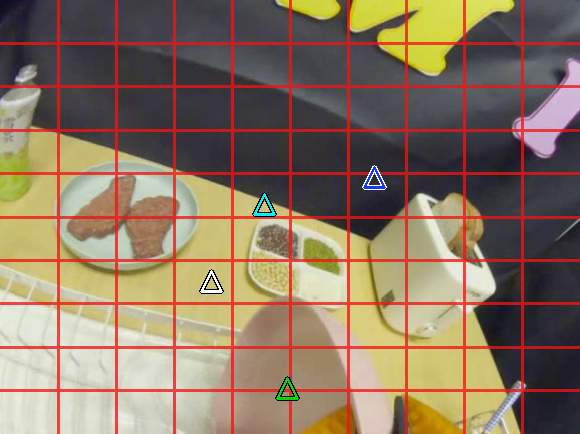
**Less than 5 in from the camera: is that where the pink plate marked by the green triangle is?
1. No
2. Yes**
1

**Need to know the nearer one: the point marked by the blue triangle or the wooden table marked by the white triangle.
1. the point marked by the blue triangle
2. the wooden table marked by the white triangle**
2

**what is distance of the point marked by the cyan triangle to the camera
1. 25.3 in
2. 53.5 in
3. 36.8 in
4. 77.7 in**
1

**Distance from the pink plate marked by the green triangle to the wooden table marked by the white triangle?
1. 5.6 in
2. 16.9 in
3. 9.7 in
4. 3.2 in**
3

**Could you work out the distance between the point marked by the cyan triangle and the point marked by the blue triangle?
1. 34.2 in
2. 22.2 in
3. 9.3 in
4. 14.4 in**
3

